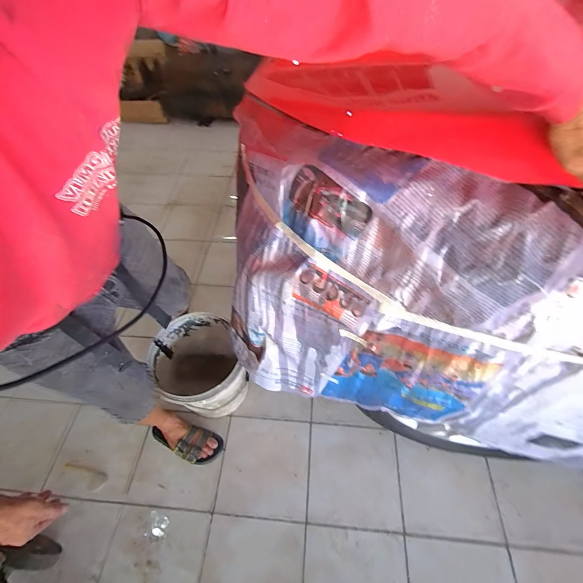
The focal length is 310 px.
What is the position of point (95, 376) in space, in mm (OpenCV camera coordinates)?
(-399, 171, 634)

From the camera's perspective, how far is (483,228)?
411 mm

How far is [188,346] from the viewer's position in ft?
3.700

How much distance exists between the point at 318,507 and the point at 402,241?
92.8 centimetres

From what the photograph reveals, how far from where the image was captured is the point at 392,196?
435 millimetres

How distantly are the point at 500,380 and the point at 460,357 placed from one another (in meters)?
0.098

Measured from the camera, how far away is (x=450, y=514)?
948mm

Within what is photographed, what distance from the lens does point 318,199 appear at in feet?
1.568

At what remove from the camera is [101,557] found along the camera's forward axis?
0.963m

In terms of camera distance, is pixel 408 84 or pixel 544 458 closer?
pixel 408 84

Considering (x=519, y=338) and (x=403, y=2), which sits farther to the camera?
(x=519, y=338)

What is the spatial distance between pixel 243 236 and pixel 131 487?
960 mm

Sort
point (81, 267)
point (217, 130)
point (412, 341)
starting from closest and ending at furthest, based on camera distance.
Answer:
point (81, 267) < point (412, 341) < point (217, 130)

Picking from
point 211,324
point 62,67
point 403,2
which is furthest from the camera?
point 211,324

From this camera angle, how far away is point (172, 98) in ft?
7.294

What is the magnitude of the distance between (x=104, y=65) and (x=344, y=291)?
0.437 meters

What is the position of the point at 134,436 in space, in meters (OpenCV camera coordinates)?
(-0.575, 0.530, 1.143)

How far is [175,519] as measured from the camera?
0.981 meters

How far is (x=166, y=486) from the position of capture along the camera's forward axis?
104.6 centimetres

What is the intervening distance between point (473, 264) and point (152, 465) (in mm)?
1175

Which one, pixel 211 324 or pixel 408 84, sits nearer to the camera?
pixel 408 84

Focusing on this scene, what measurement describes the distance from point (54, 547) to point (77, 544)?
8.6cm

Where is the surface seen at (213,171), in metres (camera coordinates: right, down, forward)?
(-0.504, -0.776, 2.009)
